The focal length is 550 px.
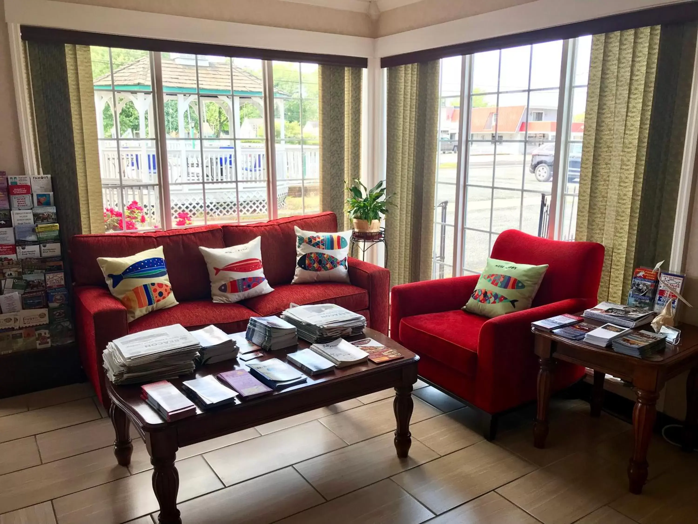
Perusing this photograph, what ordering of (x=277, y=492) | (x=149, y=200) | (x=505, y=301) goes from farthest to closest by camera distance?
1. (x=149, y=200)
2. (x=505, y=301)
3. (x=277, y=492)

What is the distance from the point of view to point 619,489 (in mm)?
2398

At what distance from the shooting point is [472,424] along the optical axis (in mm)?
2947

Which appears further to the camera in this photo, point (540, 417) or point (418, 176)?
point (418, 176)

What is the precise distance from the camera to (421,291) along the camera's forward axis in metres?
3.31

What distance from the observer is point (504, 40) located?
3492 millimetres

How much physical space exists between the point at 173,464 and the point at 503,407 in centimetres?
163

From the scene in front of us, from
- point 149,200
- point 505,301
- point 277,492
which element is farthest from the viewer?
point 149,200

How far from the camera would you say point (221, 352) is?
93.9 inches

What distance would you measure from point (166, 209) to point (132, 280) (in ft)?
3.08

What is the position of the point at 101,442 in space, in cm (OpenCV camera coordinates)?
(-124, 90, 276)

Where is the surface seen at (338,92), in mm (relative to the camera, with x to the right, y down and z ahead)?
(-83, -1383, 4488)

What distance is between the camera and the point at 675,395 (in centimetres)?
283

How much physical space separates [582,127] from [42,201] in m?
3.21

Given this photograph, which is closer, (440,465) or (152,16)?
(440,465)

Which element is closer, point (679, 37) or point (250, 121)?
point (679, 37)

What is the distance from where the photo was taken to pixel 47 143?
336cm

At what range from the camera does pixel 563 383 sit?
3.00 m

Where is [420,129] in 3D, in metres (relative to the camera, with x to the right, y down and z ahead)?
(0.56, -1.03, 4.29)

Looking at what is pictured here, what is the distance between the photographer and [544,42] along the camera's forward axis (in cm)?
330

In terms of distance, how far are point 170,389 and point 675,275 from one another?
237cm

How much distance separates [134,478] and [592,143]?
2877 millimetres

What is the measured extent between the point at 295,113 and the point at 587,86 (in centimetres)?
220
